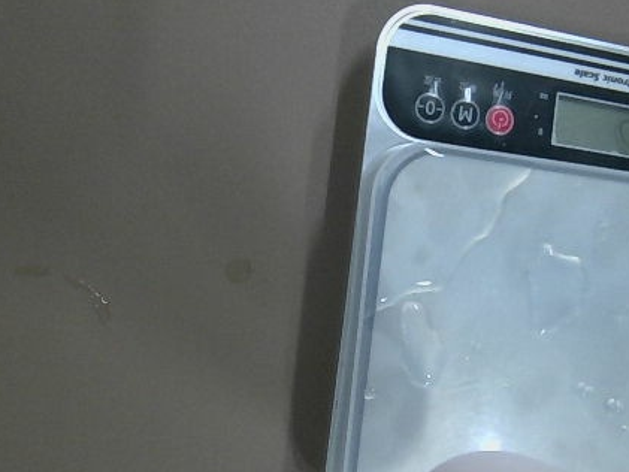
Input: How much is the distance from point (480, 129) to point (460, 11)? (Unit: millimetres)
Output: 45 millimeters
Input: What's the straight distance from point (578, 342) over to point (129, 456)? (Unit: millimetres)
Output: 177 millimeters
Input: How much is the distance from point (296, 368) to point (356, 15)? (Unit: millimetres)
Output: 143 millimeters
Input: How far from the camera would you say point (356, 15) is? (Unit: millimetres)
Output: 280 millimeters
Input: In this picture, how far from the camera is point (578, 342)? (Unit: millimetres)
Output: 259 millimeters
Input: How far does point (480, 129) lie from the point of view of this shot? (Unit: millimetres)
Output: 267 millimeters
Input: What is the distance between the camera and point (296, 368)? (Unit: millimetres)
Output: 278 millimeters
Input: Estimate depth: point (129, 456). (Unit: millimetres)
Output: 266 millimeters
